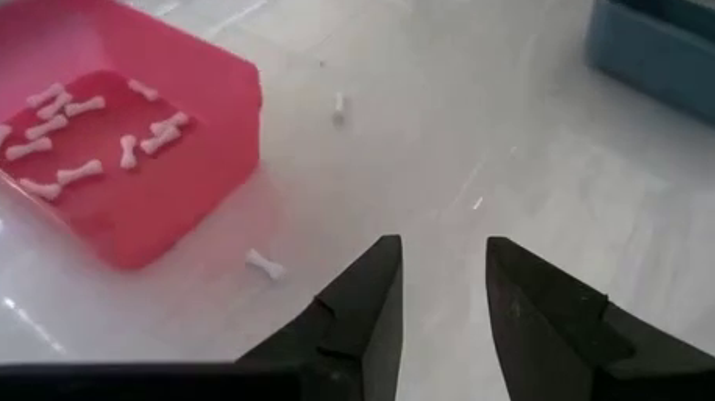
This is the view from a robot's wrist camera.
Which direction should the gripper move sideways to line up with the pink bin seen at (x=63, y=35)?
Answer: left
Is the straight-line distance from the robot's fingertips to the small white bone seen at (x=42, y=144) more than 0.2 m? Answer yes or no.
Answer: yes
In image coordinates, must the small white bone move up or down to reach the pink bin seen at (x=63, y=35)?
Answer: up
